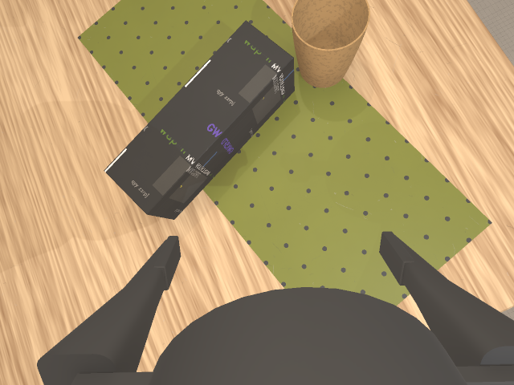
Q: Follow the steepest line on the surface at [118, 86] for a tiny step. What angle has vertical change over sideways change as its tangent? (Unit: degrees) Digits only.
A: 6
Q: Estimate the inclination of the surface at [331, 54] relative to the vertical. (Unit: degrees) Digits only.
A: 2
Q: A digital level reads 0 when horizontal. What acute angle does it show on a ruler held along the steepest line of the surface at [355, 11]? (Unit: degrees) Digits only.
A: 86
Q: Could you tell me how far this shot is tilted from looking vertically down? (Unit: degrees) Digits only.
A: 11
